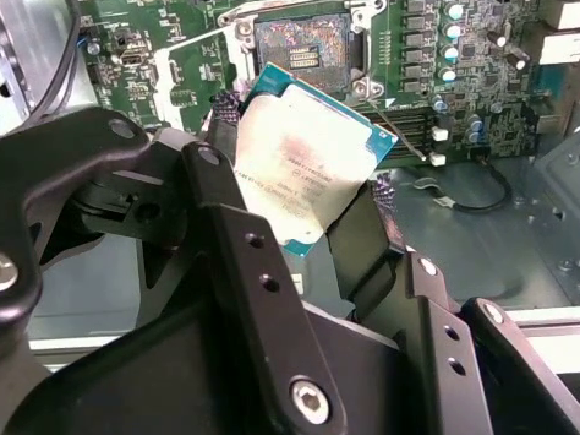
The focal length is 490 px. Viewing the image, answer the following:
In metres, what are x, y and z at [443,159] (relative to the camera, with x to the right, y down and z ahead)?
(0.105, -0.040, 0.340)

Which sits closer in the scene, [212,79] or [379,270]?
[379,270]

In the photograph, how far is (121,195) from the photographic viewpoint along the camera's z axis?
0.10m

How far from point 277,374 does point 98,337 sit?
0.692ft

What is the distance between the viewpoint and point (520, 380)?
0.10 m

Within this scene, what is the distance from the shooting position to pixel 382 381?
0.267 feet

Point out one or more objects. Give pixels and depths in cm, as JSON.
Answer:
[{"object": "cpu", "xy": [302, 170], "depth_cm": 14.4}]

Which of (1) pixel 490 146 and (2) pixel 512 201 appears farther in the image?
(1) pixel 490 146

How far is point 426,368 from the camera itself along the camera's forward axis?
3.26 inches

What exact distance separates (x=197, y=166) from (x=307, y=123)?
1.82 inches

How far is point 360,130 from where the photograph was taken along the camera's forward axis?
0.14m

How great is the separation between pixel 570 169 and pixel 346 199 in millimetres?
201

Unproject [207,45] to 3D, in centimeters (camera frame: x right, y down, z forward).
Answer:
(-5.3, -11.0, 30.3)

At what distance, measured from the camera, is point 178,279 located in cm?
9.5

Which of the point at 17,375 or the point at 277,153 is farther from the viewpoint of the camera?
the point at 277,153

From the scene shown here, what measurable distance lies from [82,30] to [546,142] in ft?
1.03

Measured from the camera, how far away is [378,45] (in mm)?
307

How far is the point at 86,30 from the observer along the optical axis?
293mm
